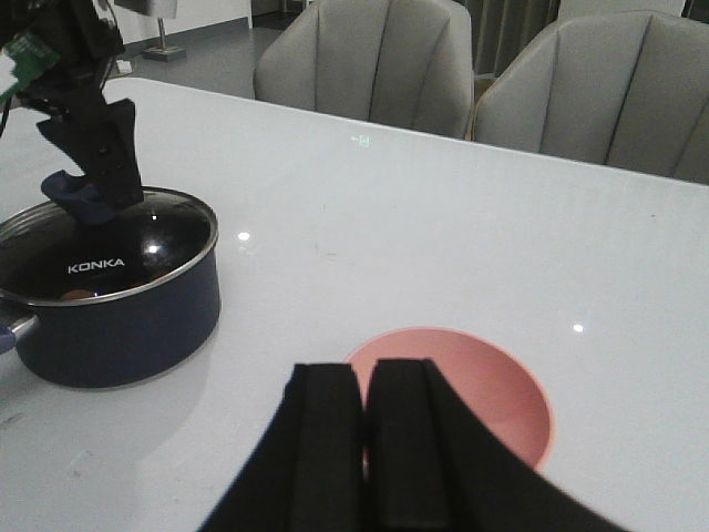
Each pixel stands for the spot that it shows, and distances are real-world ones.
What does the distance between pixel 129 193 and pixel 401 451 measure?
1.119 ft

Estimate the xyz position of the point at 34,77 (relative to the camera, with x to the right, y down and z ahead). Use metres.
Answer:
(-0.176, -0.098, 0.307)

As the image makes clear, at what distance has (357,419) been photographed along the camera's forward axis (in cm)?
8.9

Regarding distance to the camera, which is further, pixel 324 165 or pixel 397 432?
pixel 324 165

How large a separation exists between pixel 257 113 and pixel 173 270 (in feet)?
2.020

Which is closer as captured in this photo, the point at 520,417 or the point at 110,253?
the point at 520,417

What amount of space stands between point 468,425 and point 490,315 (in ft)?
1.410

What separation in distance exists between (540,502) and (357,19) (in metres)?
1.227

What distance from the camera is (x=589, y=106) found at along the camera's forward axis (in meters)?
1.028

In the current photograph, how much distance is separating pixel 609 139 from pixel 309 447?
1.105 m

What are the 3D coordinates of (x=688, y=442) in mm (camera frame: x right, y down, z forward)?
(236, 133, 385)

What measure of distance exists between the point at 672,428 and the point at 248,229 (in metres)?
0.439

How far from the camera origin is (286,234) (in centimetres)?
60.9

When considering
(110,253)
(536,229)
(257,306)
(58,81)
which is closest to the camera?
(58,81)

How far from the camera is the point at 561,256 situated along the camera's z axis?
586mm

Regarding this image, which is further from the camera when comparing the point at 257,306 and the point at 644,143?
the point at 644,143

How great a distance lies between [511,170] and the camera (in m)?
0.776

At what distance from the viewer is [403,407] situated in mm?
94

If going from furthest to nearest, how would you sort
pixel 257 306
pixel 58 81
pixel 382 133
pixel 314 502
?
1. pixel 382 133
2. pixel 257 306
3. pixel 58 81
4. pixel 314 502

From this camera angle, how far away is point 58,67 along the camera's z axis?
1.043ft

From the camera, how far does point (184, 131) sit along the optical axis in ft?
2.845

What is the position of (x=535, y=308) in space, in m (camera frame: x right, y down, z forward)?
(0.171, 0.051, 0.509)

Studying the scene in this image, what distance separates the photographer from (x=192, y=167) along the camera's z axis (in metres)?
0.755
